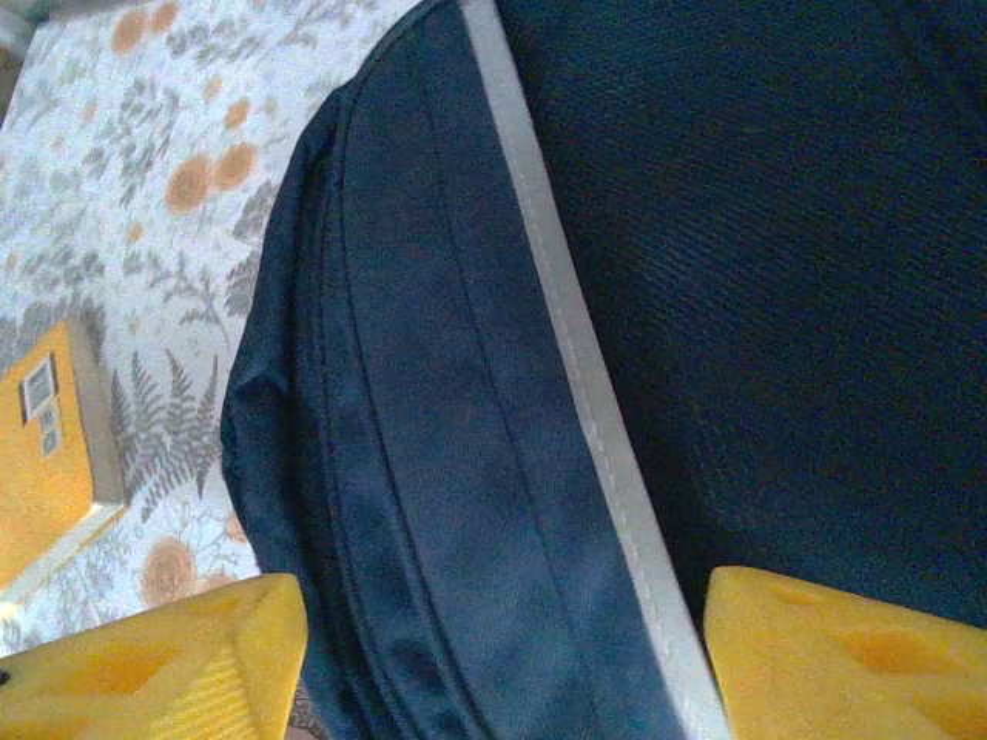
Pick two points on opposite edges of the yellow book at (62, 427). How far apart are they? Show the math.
Actual size ≈ 15.0 cm
Endpoints: (62, 322), (62, 563)
Size in pixels = 563 − 322 = 241 px
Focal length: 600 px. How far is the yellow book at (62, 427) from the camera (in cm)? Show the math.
Depth = focal length × actual size / size in pixels = 600 × 15.0 / 241 = 37.3 cm
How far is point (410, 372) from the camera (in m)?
0.159
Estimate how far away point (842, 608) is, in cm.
7.4
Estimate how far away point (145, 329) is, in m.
0.368
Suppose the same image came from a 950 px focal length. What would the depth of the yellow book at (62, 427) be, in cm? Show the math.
Depth = focal length × actual size / size in pixels = 950 × 15.0 / 241 = 59.1 cm
